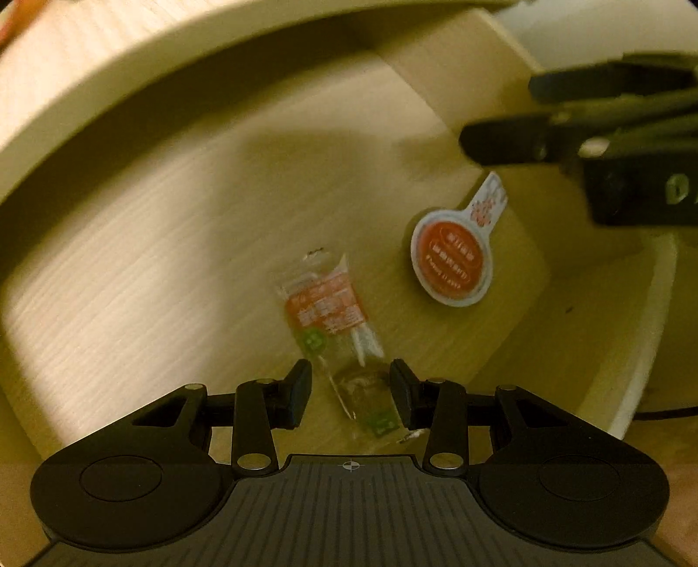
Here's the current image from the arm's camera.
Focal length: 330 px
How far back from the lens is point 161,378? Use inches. Roughly 5.2 in.
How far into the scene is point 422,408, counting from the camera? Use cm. Roughly 9.3 cm.
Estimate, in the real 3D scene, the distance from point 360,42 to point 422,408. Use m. Roughly 0.237 m.
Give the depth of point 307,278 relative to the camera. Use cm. Roughly 15.7 cm.
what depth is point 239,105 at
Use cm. Roughly 15.7 cm.
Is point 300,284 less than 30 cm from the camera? Yes.
